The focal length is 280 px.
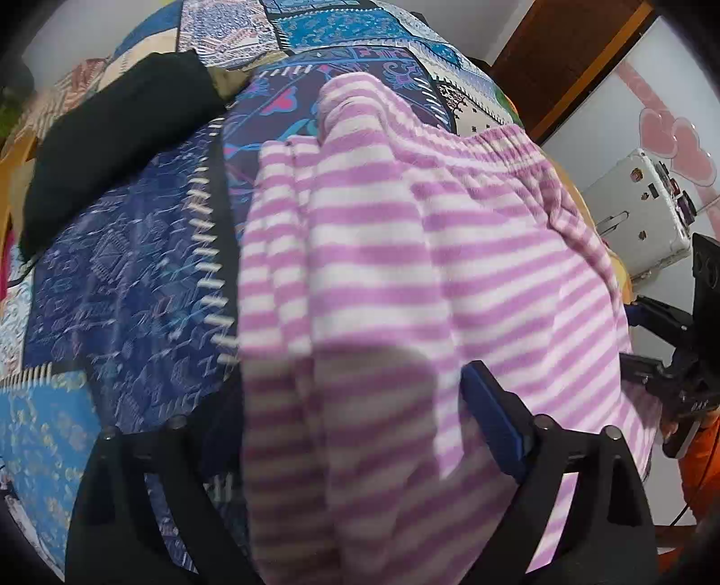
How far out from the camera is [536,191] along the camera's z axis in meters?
0.141

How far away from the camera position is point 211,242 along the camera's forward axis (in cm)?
13.0

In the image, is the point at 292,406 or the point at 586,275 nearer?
the point at 292,406

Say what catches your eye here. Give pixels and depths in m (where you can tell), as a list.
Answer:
- white machine (644, 215)
- patchwork bedspread (126, 279): 0.127 m
- black garment (112, 135)
- pink-and-white striped fleece pants (405, 270): 0.093 m

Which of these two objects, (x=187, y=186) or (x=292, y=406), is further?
(x=187, y=186)

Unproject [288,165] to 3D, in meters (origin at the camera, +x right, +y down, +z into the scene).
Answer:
(-0.033, -0.058, 0.116)

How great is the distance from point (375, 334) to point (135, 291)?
147 millimetres

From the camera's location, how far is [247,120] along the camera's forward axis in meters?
0.154

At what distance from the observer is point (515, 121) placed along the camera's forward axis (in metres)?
0.346

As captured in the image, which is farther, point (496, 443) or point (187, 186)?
point (187, 186)

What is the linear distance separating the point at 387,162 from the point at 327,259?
0.140 ft

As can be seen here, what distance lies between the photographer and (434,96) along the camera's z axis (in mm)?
205

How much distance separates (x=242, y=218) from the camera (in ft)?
0.450

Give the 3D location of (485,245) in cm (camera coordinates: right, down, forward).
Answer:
(5.6, -2.1, 11.4)

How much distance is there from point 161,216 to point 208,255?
65mm

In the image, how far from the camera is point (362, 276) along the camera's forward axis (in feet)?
0.296

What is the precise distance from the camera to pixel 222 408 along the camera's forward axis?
7.6 centimetres

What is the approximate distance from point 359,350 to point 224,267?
0.084m
